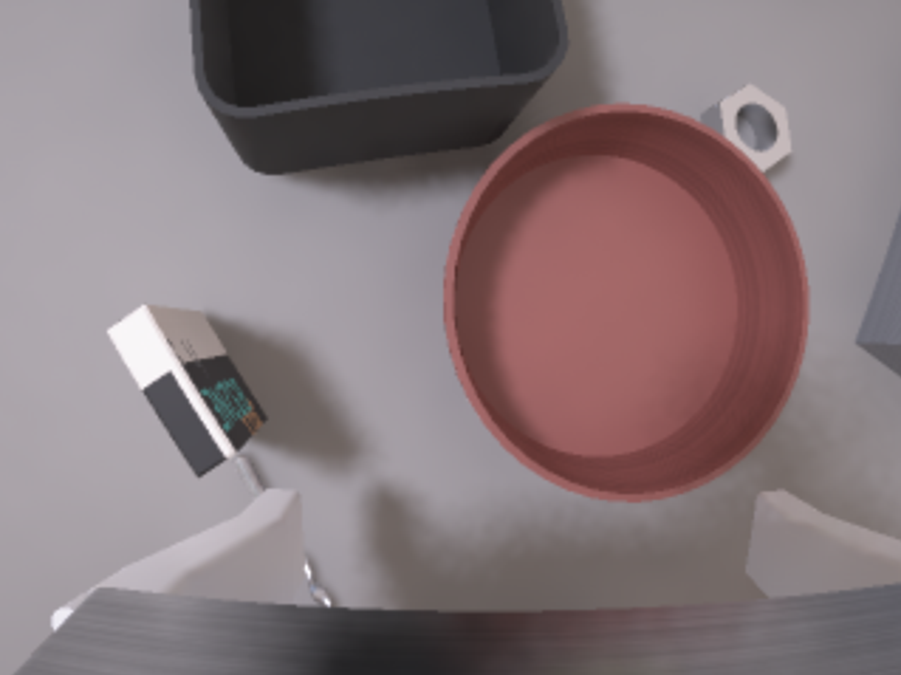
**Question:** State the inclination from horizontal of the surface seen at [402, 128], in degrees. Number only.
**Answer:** 90

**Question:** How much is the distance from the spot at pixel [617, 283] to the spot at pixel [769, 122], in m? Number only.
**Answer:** 0.076

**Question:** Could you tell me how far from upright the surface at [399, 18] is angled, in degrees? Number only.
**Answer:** 90

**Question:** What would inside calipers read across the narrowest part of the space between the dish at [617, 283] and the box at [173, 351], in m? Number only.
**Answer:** 0.051

